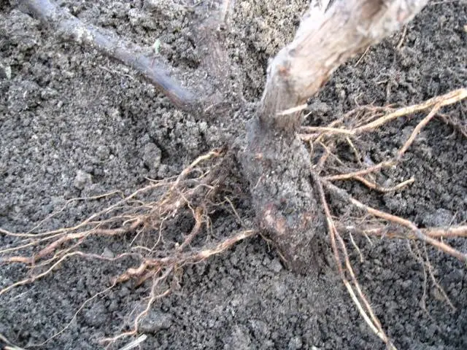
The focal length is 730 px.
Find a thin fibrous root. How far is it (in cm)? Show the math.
Location: (385, 118)
Opposite edges: (303, 137), (465, 95)
Size in the image = sqrt((465 - 303)**2 + (137 - 95)**2) = 167 px
Physical size ~ 12.5 cm
Distance from the camera = focal length * physical size / size in the image = 730 * 12.5 / 167 = 54.6 cm
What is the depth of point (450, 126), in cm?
57.9
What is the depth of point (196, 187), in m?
0.525
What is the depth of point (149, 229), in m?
0.534
